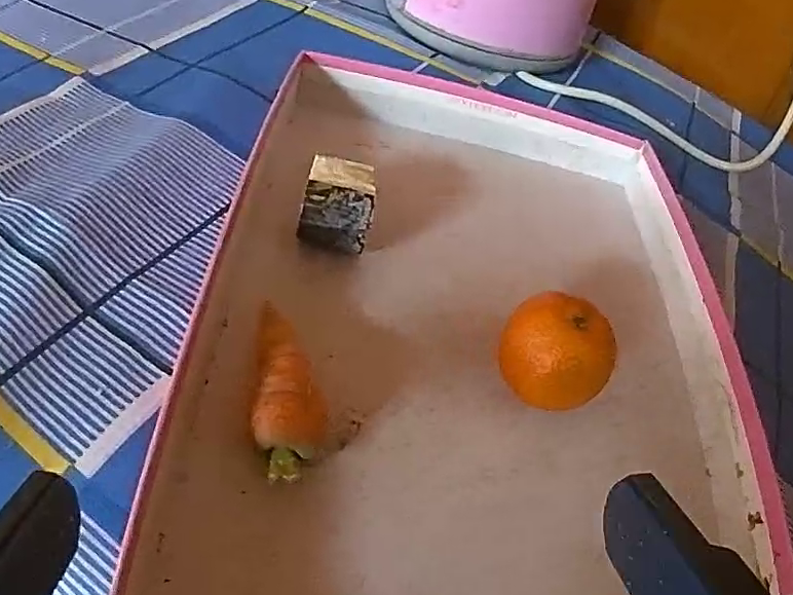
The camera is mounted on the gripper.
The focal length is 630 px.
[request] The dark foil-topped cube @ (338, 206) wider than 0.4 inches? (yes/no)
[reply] Yes.
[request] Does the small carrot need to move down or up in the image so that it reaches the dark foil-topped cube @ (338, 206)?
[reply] Up.
